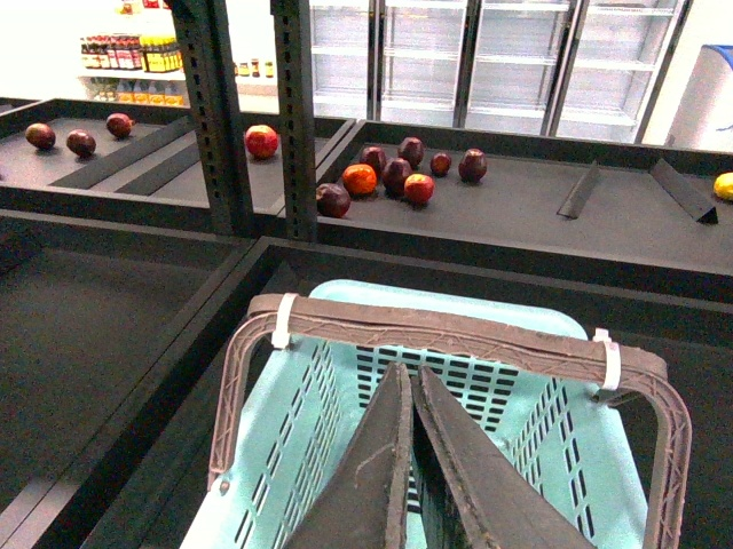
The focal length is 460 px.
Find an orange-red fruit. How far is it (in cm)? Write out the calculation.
Position in the image: (418, 185)
Opposite edges: (419, 174), (419, 204)
Size in pixels = 204 - 174 = 30 px
Physical size: about 7.2 cm
Distance = focal length * physical size / size in pixels = 460 * 7.2 / 30 = 110.4 cm
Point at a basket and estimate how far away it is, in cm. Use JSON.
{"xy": [564, 439], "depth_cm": 40.6}
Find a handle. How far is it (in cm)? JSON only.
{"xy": [345, 323], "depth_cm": 29.1}
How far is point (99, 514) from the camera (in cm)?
45.9
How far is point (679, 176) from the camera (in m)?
1.238
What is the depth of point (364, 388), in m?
0.561
